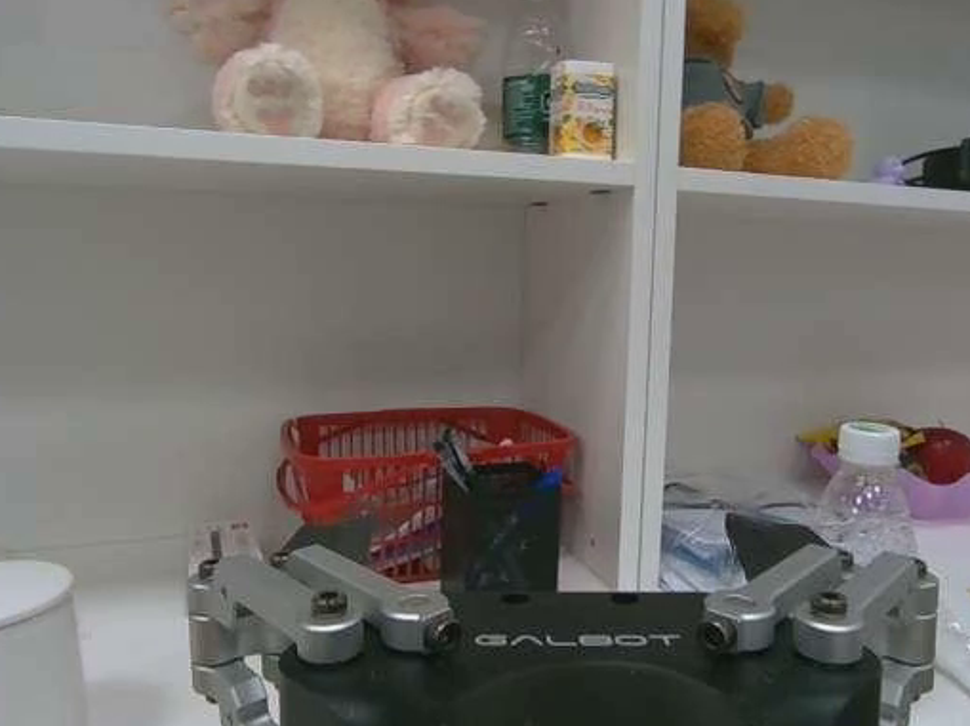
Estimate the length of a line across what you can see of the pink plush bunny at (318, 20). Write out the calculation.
Actual size ≈ 23.6 cm
Endpoints: (174, 20), (473, 20)
Size in pixels = 473 − 174 = 299 px
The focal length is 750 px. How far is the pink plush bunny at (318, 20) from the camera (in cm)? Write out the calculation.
Distance = focal length × actual size ÷ size in pixels = 750 × 23.6 ÷ 299 = 59.2 cm
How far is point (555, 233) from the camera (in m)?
0.72
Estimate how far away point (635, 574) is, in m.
0.61
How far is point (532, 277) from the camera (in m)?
0.78
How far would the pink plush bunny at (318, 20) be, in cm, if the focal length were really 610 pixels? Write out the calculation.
Distance = focal length × actual size ÷ size in pixels = 610 × 23.6 ÷ 299 = 48.1 cm
